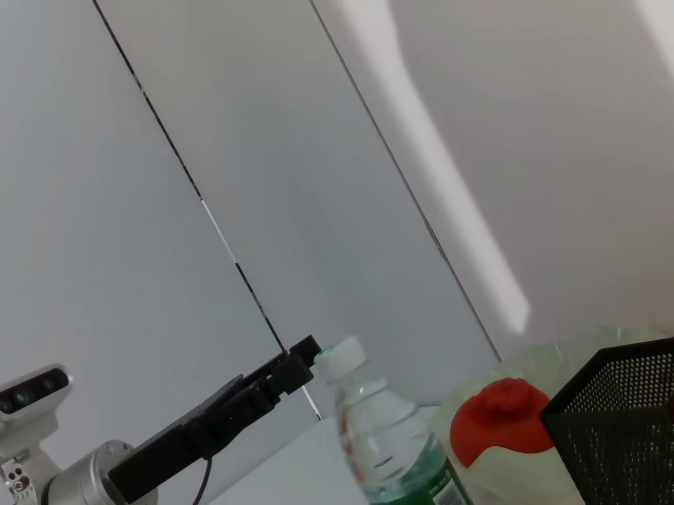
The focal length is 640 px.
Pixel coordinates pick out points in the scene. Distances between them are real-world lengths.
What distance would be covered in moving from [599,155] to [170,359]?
63.4 centimetres

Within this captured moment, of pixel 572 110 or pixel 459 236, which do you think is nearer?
pixel 572 110

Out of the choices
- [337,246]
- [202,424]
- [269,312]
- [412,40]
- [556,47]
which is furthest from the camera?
[269,312]

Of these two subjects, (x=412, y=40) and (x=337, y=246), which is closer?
(x=412, y=40)

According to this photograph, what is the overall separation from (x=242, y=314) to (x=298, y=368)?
0.56 m

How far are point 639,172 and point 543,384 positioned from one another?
212 millimetres

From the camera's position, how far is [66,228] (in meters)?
0.86

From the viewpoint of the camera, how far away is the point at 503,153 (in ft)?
1.90

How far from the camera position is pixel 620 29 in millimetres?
471

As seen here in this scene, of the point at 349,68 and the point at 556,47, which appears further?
the point at 349,68

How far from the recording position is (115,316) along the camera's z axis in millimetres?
875

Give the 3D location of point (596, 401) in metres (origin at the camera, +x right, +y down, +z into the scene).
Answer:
(0.141, 0.083, 0.361)

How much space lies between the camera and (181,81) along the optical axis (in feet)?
2.88

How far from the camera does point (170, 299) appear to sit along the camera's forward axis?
91.5 cm

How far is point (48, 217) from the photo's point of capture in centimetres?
85.4

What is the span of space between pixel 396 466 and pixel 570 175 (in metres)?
0.29

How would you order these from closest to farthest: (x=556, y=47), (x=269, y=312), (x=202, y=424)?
(x=202, y=424)
(x=556, y=47)
(x=269, y=312)

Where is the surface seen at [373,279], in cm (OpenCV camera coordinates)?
(3.5, 3.1, 77.4)

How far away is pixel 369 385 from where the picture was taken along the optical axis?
0.41 metres

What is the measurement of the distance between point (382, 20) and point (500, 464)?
41.1 cm

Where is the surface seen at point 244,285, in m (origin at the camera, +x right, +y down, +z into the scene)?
(-0.152, 0.048, 0.972)

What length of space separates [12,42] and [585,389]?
847 millimetres

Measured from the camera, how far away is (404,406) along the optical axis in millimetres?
410
